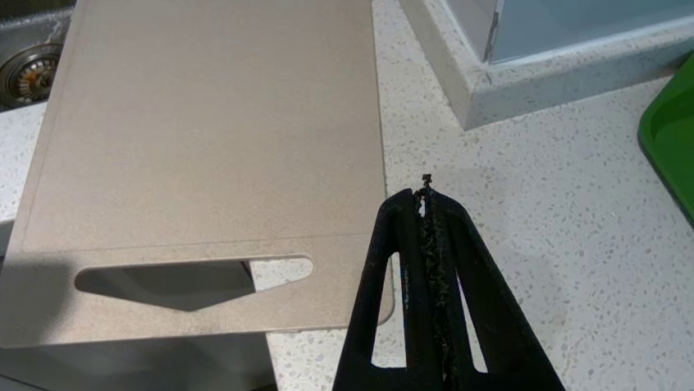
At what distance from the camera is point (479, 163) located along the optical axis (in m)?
0.370

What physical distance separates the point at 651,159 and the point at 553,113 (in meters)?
0.075

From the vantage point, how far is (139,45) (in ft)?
1.461

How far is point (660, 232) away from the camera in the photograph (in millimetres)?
333

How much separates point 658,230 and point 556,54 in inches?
5.32

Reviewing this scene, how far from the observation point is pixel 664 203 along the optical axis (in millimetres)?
344

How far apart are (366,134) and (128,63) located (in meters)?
0.205

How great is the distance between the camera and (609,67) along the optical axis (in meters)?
0.370

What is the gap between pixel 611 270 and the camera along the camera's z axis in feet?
1.054

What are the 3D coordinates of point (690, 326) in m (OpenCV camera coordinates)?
(0.203, 0.077, 0.299)

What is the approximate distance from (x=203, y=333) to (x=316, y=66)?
219mm

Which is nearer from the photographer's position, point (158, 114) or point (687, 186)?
point (687, 186)

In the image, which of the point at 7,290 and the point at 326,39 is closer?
the point at 7,290

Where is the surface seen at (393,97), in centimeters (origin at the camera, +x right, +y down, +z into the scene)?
(3.5, -7.4, 40.3)

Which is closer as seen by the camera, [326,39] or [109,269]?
[109,269]

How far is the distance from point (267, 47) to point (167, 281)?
0.662 ft

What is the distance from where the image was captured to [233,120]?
1.308 feet

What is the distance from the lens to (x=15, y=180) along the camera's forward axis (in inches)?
15.48

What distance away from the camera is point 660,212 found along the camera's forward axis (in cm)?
34.0

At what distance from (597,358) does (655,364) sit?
0.106 feet

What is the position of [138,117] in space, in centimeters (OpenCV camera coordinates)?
(-15.6, -5.8, 40.7)
